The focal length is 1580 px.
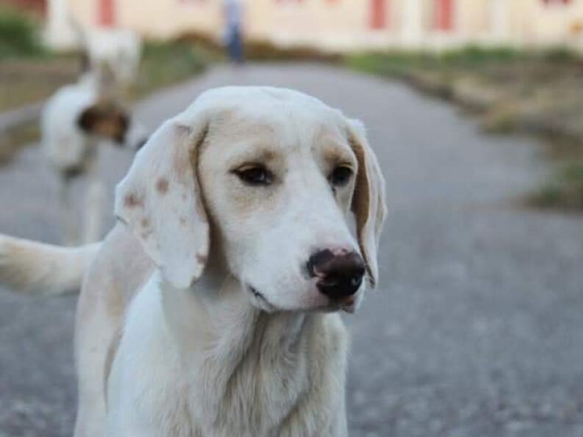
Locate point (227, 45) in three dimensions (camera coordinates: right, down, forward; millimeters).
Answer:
(-1901, -5168, 47085)

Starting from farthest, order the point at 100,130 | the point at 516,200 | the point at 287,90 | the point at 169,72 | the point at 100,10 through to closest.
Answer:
the point at 100,10, the point at 169,72, the point at 516,200, the point at 100,130, the point at 287,90

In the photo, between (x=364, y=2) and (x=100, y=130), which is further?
(x=364, y=2)

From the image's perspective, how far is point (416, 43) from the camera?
2098 inches

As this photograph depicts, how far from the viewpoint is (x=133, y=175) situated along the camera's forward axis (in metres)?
3.23

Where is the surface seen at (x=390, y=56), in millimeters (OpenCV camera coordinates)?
(2781, -4564, 44408)

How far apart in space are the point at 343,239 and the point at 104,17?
53435 millimetres

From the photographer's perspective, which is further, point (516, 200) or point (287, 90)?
point (516, 200)

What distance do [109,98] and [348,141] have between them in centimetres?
708

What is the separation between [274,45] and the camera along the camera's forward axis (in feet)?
161

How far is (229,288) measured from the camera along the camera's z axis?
3.28 metres

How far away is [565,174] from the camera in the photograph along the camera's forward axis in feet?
41.9

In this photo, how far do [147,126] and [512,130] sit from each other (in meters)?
5.11

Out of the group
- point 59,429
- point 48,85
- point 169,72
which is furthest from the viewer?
point 169,72

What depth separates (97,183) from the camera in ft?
32.2

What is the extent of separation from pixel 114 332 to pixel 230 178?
808 millimetres

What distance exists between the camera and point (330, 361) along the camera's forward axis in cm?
339

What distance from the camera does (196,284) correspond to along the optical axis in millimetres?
3299

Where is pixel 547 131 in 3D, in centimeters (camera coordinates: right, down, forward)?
(318, -108, 1962)

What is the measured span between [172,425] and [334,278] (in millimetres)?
526

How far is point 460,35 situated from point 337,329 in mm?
53074

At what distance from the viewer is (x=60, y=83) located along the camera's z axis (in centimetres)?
2560

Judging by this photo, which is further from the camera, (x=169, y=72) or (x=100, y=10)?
(x=100, y=10)
